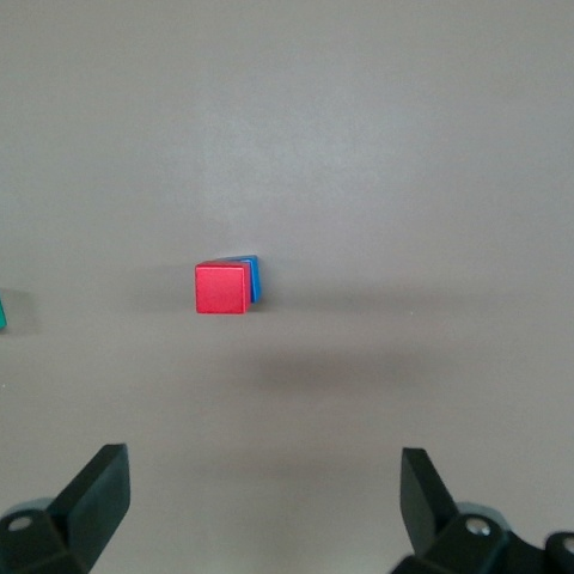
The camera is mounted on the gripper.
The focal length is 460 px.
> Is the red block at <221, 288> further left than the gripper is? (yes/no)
yes
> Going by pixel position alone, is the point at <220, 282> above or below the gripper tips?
above
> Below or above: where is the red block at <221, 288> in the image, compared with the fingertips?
above
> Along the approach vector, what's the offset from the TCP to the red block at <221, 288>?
0.299 meters
